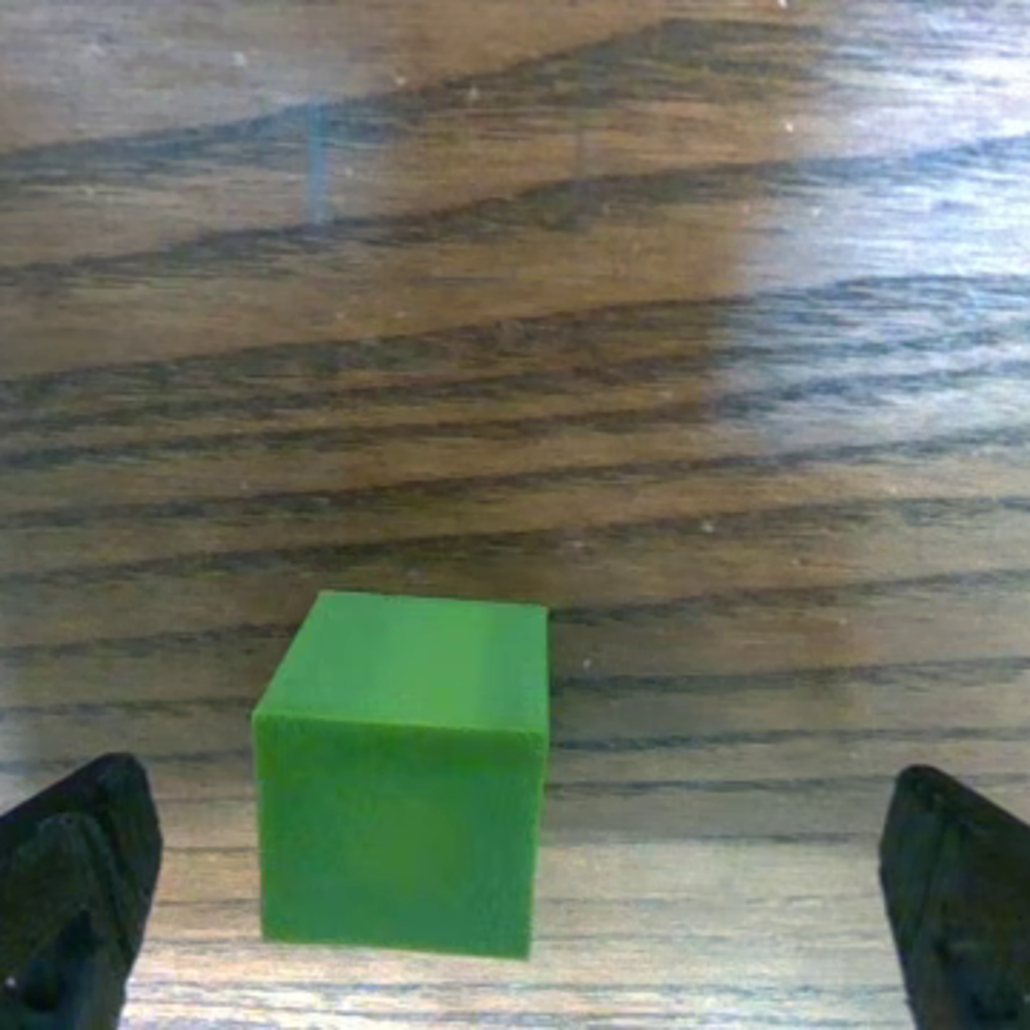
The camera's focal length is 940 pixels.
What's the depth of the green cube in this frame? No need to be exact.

3 inches.

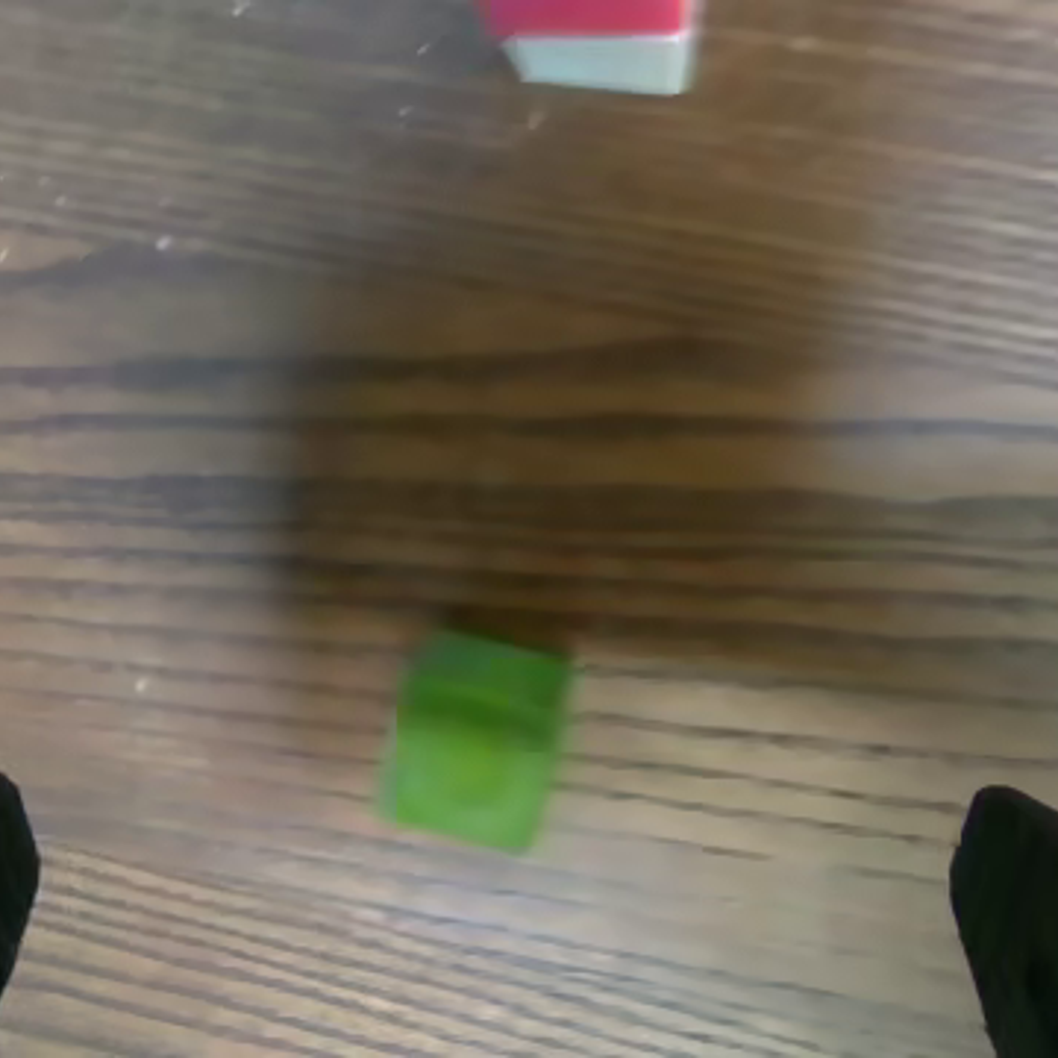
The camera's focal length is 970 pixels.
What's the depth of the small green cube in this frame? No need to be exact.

6 inches.

